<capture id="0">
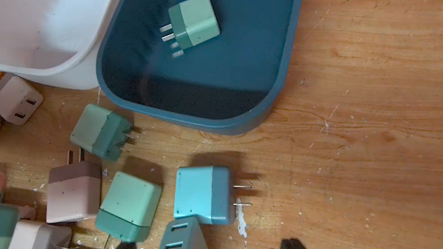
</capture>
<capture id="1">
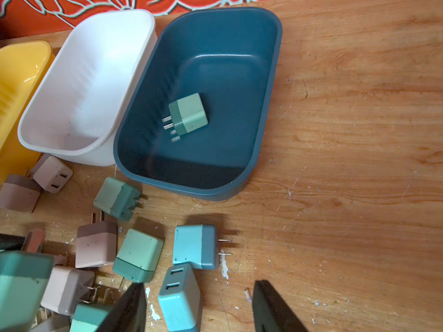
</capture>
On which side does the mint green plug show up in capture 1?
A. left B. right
A
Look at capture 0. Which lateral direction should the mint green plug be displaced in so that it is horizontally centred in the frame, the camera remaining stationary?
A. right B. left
A
